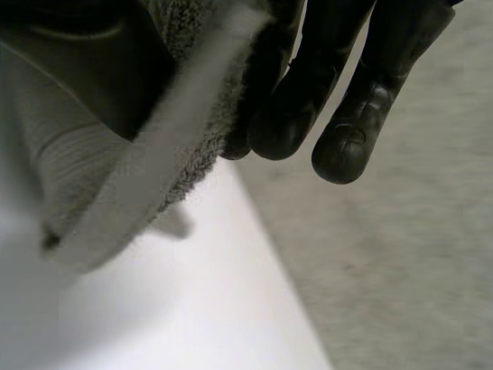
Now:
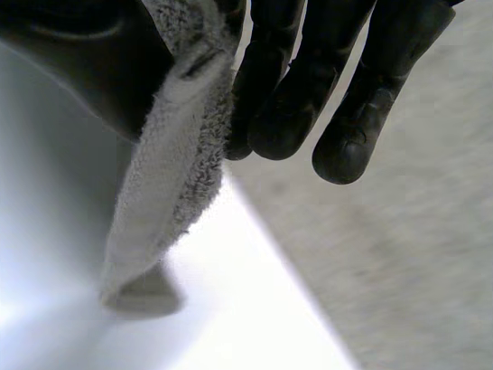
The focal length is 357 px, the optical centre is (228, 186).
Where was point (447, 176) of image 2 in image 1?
[441, 183]
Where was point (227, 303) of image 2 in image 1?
[226, 272]
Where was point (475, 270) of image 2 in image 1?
[455, 273]
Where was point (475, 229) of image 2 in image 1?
[460, 234]
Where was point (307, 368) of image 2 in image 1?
[291, 353]
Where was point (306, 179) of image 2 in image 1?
[306, 170]
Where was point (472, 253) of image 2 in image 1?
[455, 257]
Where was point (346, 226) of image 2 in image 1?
[339, 220]
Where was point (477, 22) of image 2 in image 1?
[484, 49]
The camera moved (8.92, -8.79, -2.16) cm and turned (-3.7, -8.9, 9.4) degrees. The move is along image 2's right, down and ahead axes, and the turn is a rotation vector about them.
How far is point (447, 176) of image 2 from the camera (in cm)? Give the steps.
Match in image 1: (441, 183)
Lens distortion: small
Corrected for the turn = (441, 183) rotated by (3.7, 8.9, -9.4) degrees = (520, 114)
Parallax in x = 520 - 447 = 73 px
Pixels from centre = 520 - 228 = 292 px
Depth = (focal length * move right - pixels from centre * move ahead) / parallax = (357 * 8.92 - 292 * (-2.16)) / 73 = (3184.44 - (-630.72)) / 73 = 3815.16 / 73 = 52.3 cm
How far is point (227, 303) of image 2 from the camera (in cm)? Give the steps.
Match in image 1: (226, 272)
Lens distortion: small
Corrected for the turn = (226, 272) rotated by (3.7, 8.9, -9.4) degrees = (294, 244)
Parallax in x = 294 - 227 = 67 px
Pixels from centre = 294 - 228 = 66 px
Depth = (focal length * move right - pixels from centre * move ahead) / parallax = (357 * 8.92 - 66 * (-2.16)) / 67 = (3184.44 - (-142.56)) / 67 = 3327 / 67 = 49.7 cm
